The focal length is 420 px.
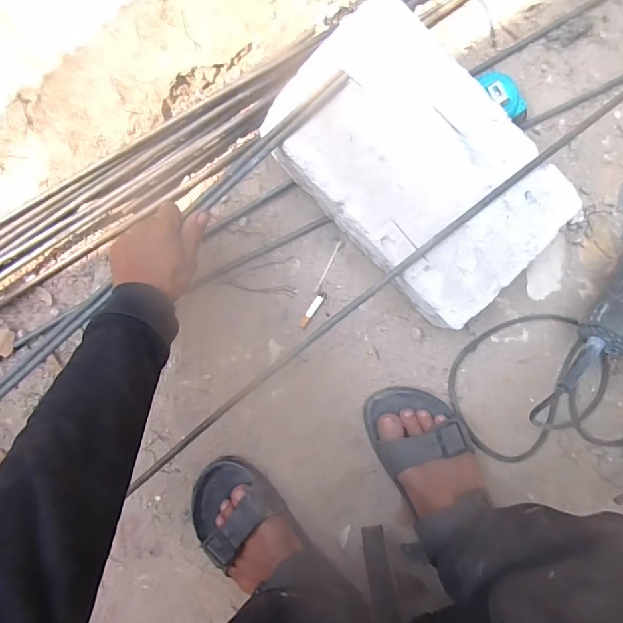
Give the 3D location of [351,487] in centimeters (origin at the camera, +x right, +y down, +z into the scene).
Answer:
(5.1, 22.7, 54.5)

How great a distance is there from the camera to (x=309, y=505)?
54.0 cm

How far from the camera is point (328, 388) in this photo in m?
0.550

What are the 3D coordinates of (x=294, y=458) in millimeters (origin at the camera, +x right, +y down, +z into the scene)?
(-22, 190, 548)

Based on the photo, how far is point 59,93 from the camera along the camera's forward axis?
1.650 ft

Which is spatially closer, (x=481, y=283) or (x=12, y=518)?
(x=12, y=518)

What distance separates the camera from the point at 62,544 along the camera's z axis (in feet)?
0.803

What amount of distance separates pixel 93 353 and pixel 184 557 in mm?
355

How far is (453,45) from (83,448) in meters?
0.622

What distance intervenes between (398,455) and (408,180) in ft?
1.048

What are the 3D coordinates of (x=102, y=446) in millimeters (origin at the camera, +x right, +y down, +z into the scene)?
(-149, 97, 302)

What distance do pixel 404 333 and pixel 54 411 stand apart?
15.55 inches

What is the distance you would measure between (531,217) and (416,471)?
12.38 inches

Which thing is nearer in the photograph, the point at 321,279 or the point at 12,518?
the point at 12,518

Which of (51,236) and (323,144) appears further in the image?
(51,236)

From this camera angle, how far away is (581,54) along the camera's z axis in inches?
21.71

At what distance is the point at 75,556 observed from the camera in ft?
0.803

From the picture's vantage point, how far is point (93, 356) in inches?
13.73

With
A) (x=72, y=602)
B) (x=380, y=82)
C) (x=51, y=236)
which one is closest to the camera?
(x=72, y=602)

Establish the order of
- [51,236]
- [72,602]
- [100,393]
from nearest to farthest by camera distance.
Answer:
[72,602] < [100,393] < [51,236]

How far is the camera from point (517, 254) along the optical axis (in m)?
0.453

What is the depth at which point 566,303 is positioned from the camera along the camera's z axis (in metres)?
0.545
